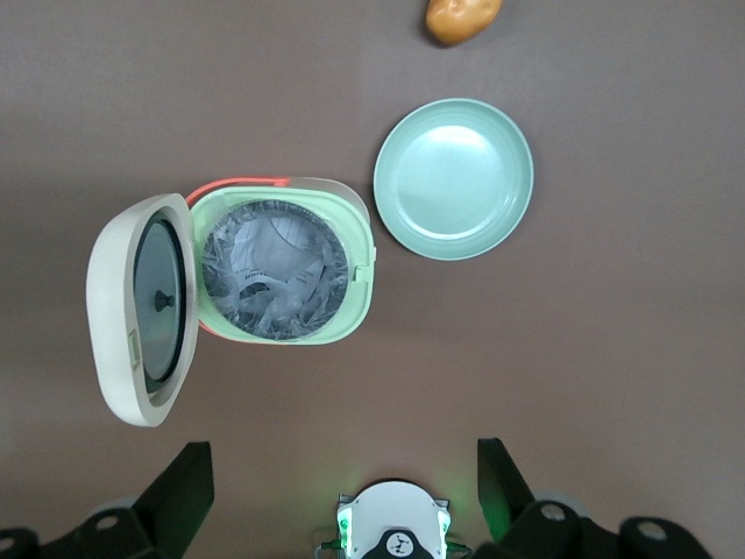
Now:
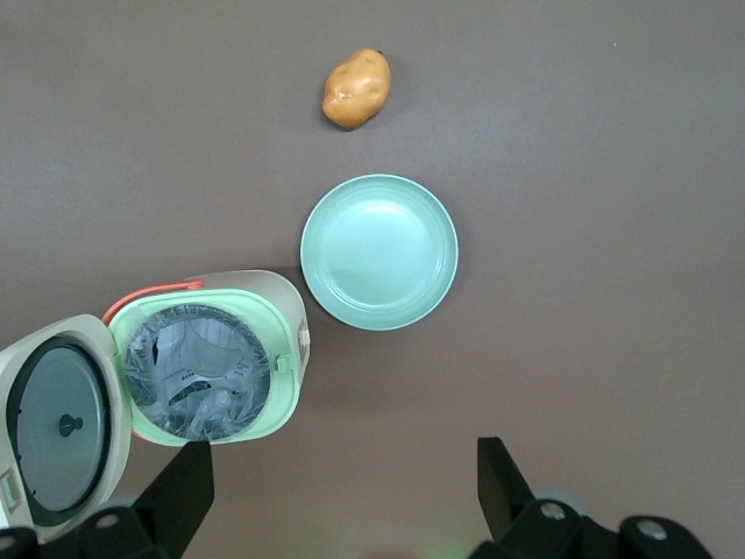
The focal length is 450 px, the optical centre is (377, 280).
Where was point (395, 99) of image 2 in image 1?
[499, 20]
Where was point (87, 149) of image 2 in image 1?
[164, 21]
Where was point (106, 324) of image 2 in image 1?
[189, 209]
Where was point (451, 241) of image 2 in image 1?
[525, 180]
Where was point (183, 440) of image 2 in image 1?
[248, 336]
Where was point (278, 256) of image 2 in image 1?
[348, 171]
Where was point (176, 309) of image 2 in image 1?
[265, 203]
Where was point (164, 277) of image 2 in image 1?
[227, 174]
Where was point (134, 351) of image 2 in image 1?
[217, 240]
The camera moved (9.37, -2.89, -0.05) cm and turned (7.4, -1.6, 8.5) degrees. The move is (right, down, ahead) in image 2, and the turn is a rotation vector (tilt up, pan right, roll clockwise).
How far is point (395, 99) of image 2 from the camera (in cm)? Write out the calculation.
Match in image 1: (499, 20)
Lens distortion: small
With the camera's turn undone = (499, 20) rotated by (-7.4, 1.6, -8.5) degrees = (471, 76)
Disparity in x = 471 − 395 = 76 px
Pixels from centre = 471 − 377 = 94 px
Depth = (focal length × move right − pixels from centre × move ahead) / disparity = (450 × 9.37 − 94 × (-0.05)) / 76 = (4216.5 − (-4.7)) / 76 = 4221.2 / 76 = 55.5 cm
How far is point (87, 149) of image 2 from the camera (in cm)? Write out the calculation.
Match in image 1: (164, 21)
Lens distortion: small
With the camera's turn undone = (164, 21) rotated by (-7.4, 1.6, -8.5) degrees = (162, 126)
Disparity in x = 162 − 87 = 75 px
Pixels from centre = 162 − 377 = -215 px
Depth = (focal length × move right − pixels from centre × move ahead) / disparity = (450 × 9.37 − (-215) × (-0.05)) / 75 = (4216.5 − 10.75) / 75 = 4205.75 / 75 = 56.1 cm
